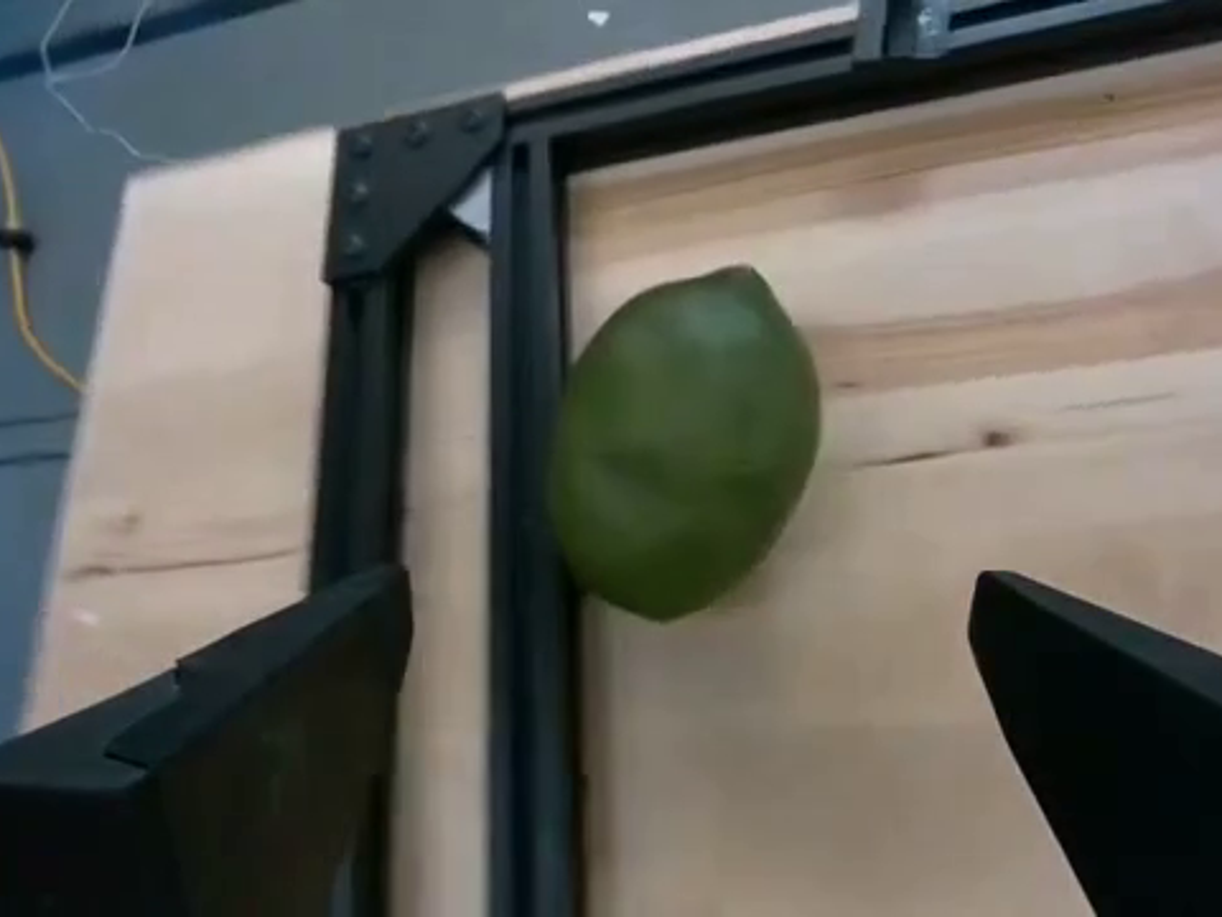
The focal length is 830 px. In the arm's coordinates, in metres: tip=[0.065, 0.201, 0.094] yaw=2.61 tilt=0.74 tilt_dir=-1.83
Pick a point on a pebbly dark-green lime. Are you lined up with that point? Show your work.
Pebbly dark-green lime: at (688, 424)
Where the gripper would land if lowered straight down: (783, 692)
Error right in the picture ≈ -0.013 m
Error up in the picture ≈ 0.054 m
Picture right, in the arm's axes = (cos(yaw), sin(yaw)) = (cos(2.61), sin(2.61)) = (-0.862, 0.507)
Picture up, in the arm's axes = (-sin(yaw), cos(yaw)) = (-0.507, -0.862)
Move = error right × picture right + error up × picture up = -0.013 × (-0.862, 0.507) + 0.054 × (-0.507, -0.862) = (-0.016, -0.053) m
Goal = tip + move = (0.065, 0.201) + (-0.016, -0.053) = (0.049, 0.148) m
Distance to move = √((-0.016)² + (-0.053)²) = 0.055 m
Lined up (within 0.02 m)? 0.055 ≥ 0.02, so no
